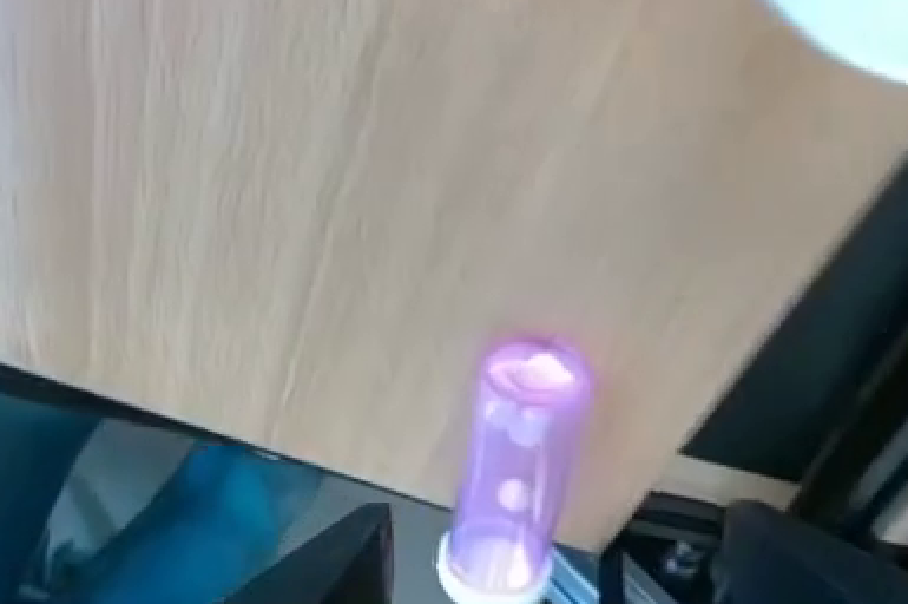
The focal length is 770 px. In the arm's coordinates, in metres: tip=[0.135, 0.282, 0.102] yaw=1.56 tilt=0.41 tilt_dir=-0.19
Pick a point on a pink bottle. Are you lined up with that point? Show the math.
Pink bottle: pixel (515, 473)
Going straight down, the gripper lands at: (585, 300)
Gap right in the image: about -0.013 m
Gap up in the image: about -0.039 m
Image right, in the arm's axes = (cos(yaw), sin(yaw)) = (cos(1.56), sin(1.56)) = (0.011, 1.000)
Image up, in the arm's axes = (-sin(yaw), cos(yaw)) = (-1.000, 0.011)
Move = gap right * image right + gap up * image up = -0.013 * (0.011, 1.000) + (-0.039) * (-1.000, 0.011) = (0.039, -0.013) m
New position = tip + move = (0.135, 0.282) + (0.039, -0.013) = (0.174, 0.269) m
Distance to move = sqrt(0.039^2 + (-0.013)^2) = 0.041 m
Lined up (within 0.02 m)? 0.041 >= 0.02, so no
